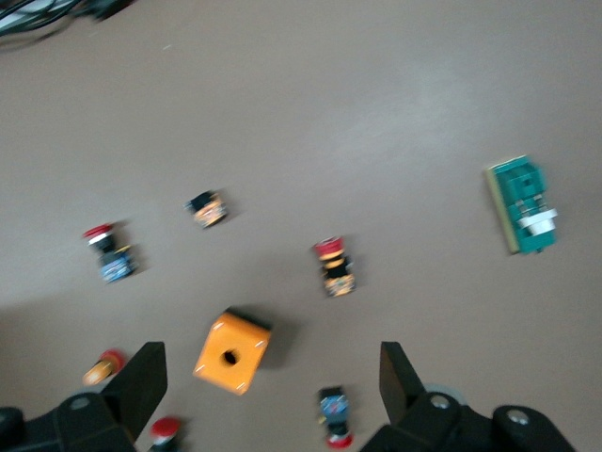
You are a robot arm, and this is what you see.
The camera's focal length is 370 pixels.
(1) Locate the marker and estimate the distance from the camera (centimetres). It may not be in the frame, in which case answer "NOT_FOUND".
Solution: NOT_FOUND
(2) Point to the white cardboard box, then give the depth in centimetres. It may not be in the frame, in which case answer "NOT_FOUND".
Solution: NOT_FOUND
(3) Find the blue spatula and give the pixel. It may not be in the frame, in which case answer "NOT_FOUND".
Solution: NOT_FOUND
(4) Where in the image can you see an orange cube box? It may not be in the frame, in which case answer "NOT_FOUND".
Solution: (230, 352)
